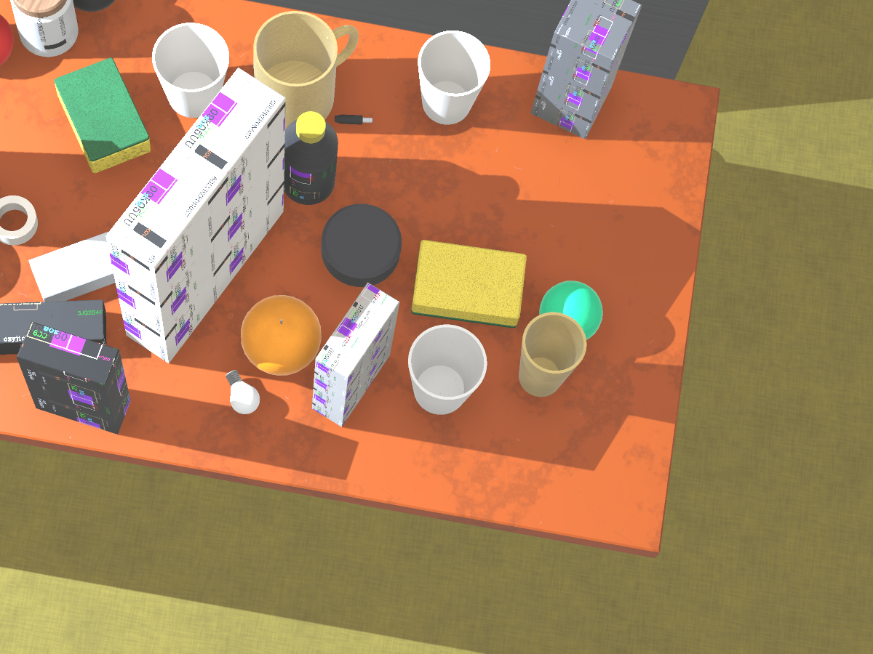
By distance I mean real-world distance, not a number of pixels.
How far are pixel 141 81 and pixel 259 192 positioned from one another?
0.27m

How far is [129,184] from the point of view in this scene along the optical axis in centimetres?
215.7

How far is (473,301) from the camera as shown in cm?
210.9

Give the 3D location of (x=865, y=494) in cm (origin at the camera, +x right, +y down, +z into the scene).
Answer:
(58.8, 23.0, 275.0)

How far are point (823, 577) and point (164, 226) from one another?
1.24m

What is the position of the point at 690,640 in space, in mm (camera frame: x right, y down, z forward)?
(337, 417, 2665)

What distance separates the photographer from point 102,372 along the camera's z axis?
1.91 meters

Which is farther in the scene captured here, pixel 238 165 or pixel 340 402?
pixel 340 402

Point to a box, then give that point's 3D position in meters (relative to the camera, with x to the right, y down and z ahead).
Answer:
(73, 269), at (-0.378, -0.059, 2.089)

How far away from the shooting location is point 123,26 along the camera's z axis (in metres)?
2.22

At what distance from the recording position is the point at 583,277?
2165mm

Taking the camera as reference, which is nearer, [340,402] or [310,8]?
[340,402]

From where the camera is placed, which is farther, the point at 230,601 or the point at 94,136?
the point at 230,601

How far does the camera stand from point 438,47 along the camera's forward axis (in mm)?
2157

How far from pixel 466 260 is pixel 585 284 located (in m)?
0.13

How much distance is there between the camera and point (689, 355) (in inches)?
110.07

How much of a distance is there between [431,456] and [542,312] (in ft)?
0.63

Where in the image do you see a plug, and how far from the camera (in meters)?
(351, 119), 2.192 meters

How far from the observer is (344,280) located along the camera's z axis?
6.976 ft
